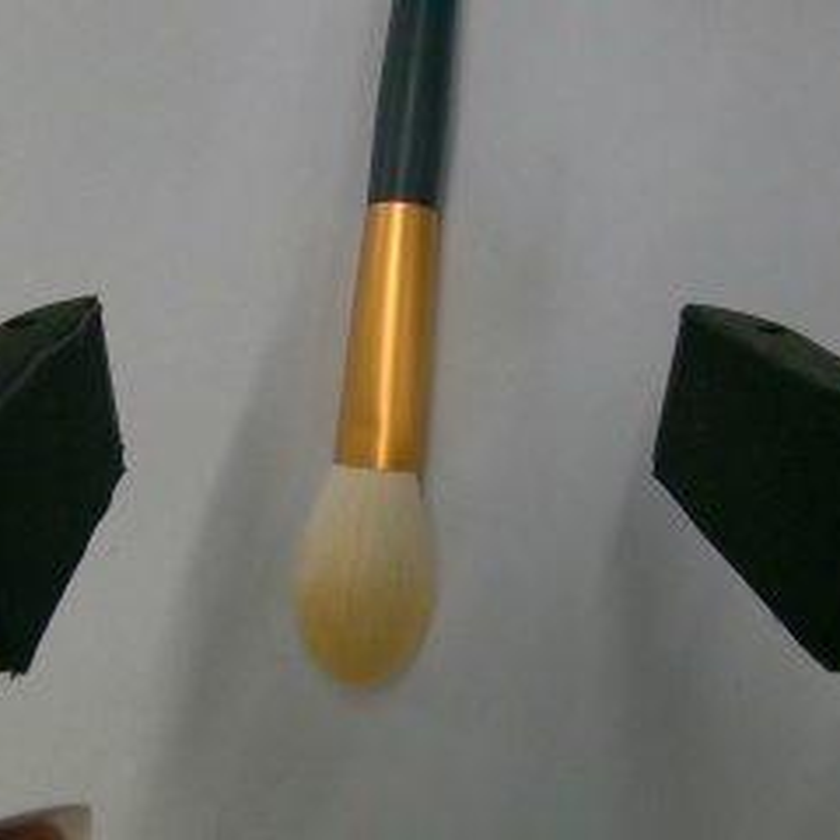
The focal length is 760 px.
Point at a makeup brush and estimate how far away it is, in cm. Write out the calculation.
Location: (390, 369)
Opposite edges: (360, 681), (382, 69)
Size in pixels = sqrt((382 - 360)**2 + (681 - 69)**2) = 612 px
True size ~ 10.8 cm
Depth = focal length * true size / size in pixels = 760 * 10.8 / 612 = 13.4 cm
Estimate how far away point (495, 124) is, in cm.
14.2
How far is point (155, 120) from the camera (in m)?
0.147
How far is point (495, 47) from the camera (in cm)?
14.3
